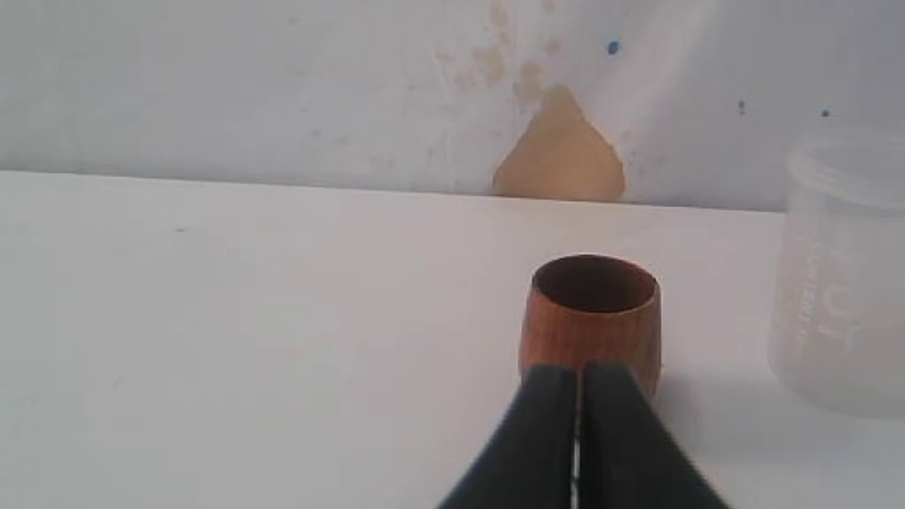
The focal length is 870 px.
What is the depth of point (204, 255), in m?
0.62
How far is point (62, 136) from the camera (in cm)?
74.1
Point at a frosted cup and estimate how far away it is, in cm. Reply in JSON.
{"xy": [881, 200], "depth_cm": 44.2}
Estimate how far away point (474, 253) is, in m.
0.65
